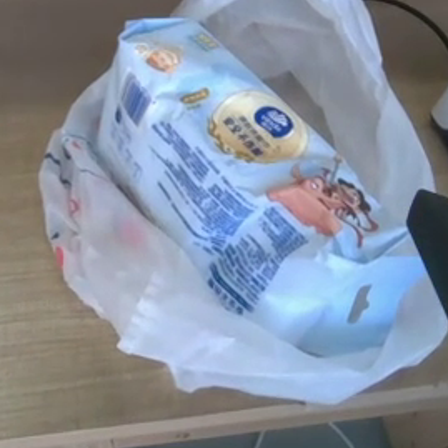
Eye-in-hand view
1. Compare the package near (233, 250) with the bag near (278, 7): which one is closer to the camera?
The package.
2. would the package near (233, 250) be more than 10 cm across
Yes.
